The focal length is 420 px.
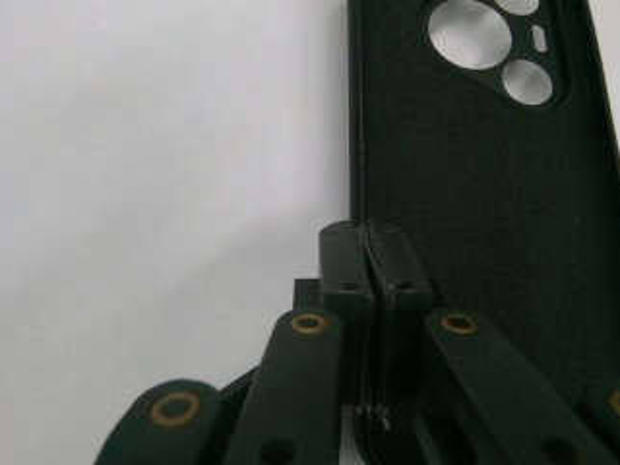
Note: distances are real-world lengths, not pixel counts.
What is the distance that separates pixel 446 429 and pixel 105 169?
11.3 centimetres

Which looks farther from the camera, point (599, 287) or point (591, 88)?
point (591, 88)

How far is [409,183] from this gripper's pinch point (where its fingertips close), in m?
0.031

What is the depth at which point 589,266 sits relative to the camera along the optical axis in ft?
0.387

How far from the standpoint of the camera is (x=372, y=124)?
0.426ft

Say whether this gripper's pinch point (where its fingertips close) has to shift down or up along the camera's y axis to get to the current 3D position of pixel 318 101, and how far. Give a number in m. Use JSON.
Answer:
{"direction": "up", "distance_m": 0.050}

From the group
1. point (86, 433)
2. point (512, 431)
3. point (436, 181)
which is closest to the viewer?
point (512, 431)

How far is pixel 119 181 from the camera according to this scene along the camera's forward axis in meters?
0.125

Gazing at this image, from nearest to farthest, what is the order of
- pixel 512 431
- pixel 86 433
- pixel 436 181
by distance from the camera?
pixel 512 431
pixel 86 433
pixel 436 181

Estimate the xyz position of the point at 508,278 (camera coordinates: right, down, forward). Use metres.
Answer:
(0.055, 0.013, 0.115)

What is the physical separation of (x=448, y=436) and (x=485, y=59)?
0.132 m

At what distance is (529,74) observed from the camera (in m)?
0.148

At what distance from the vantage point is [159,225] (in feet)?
0.398

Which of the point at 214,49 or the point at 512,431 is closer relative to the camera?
the point at 512,431

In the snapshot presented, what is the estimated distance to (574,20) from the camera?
156 mm

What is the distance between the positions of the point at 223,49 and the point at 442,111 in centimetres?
7.6

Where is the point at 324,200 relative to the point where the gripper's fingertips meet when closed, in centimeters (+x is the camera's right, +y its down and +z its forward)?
(-0.7, -1.7, 1.4)

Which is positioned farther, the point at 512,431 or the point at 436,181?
the point at 436,181

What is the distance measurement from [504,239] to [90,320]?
117 millimetres

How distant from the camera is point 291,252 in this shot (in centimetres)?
12.2

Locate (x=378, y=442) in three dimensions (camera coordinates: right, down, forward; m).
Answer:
(0.015, 0.046, 0.092)

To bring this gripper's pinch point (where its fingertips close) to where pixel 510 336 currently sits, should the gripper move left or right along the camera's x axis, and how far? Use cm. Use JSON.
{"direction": "right", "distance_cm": 4.1}

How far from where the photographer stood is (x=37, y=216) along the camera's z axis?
0.392 ft

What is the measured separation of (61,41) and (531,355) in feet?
0.557

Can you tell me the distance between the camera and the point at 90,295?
114 millimetres

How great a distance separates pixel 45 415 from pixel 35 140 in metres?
0.078

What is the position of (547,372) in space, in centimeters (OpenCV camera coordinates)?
(6.0, 3.5, 10.4)
